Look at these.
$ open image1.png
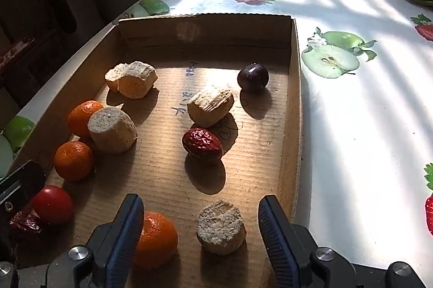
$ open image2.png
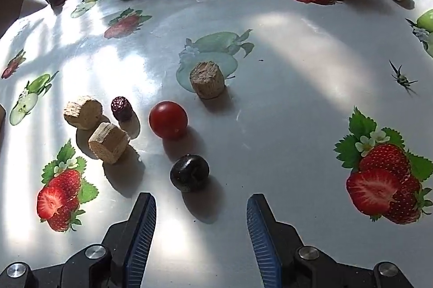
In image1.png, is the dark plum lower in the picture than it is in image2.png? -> no
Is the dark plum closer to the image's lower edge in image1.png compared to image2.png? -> no
